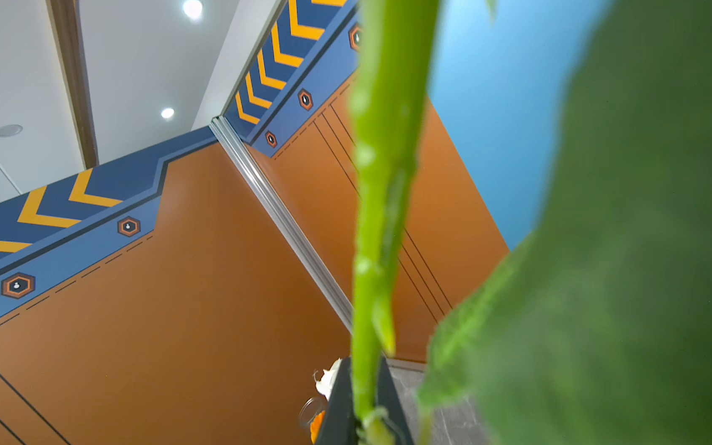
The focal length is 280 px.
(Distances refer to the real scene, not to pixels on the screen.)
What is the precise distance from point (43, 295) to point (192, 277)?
0.861 ft

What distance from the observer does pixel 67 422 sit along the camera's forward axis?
58.9 centimetres

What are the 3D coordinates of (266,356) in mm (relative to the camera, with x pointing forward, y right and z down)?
(840, -256, 359)

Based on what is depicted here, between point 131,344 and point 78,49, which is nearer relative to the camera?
point 131,344

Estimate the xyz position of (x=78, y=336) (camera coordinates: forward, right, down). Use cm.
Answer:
(61.9, -57.7, 22.1)

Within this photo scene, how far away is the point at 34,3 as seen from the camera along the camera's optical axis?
1366 mm

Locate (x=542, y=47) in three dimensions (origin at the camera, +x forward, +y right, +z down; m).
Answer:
(0.360, 0.250, -0.220)

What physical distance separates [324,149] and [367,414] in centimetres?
66.3

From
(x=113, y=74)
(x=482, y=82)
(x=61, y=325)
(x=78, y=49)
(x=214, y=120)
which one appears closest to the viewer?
(x=482, y=82)

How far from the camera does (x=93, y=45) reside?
173.5 cm

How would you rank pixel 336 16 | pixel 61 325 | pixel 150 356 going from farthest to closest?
pixel 150 356
pixel 61 325
pixel 336 16

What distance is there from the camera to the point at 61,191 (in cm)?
64.0

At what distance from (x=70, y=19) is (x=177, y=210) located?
5.289 ft

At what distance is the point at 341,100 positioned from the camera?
59.4 centimetres

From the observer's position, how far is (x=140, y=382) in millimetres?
665

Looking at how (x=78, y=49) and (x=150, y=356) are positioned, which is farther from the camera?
(x=78, y=49)

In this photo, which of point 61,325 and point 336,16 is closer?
point 336,16

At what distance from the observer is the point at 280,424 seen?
828mm

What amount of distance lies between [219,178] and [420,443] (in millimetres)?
867

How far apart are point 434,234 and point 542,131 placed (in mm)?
289

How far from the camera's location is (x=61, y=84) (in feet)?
6.119

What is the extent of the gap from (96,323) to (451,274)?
0.792 metres

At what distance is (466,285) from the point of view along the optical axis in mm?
656
